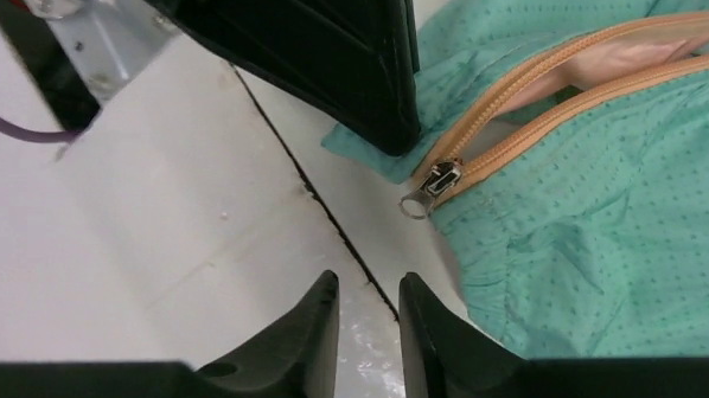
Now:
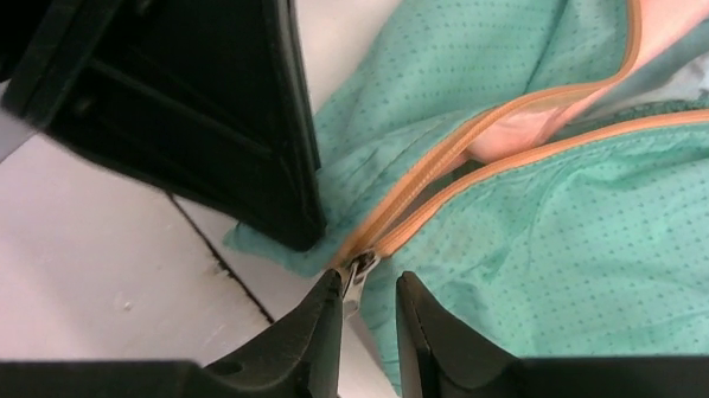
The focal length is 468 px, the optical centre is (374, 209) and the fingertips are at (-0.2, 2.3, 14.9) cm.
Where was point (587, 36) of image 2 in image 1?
out of view
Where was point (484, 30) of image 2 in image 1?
out of view
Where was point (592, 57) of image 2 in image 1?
out of view
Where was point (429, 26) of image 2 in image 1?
out of view
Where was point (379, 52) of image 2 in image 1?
out of view
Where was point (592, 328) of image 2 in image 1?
[689, 286]
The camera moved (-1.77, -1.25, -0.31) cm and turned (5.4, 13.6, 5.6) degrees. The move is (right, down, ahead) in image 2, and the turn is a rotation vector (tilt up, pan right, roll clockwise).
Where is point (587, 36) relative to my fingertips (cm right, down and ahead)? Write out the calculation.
Match in image 1: out of view, so can't triangulate
Estimated depth ~ 23.8 cm
Right of the camera ~ 11.0 cm
Down from the camera ~ -8.9 cm
From the fingertips = (right, down, depth) - fingertips = (11.0, -8.9, 23.8) - (-0.2, 2.3, 14.9) = (11.2, -11.2, 8.9) cm
Would closing now pinch that exact spot? no
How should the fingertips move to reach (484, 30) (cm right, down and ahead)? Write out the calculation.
Match in image 1: out of view, so can't triangulate
Estimated depth ~ 23.1 cm
Right of the camera = (x - centre x) * depth / focal length = (484 - 374) * 23.1 / 468 = 5.4 cm
Down from the camera = (y - centre y) * depth / focal length = (30 - 209) * 23.1 / 468 = -8.8 cm
From the fingertips = (right, down, depth) - fingertips = (5.4, -8.8, 23.1) - (-0.2, 2.3, 14.9) = (5.6, -11.1, 8.2) cm
Would closing now pinch that exact spot? no
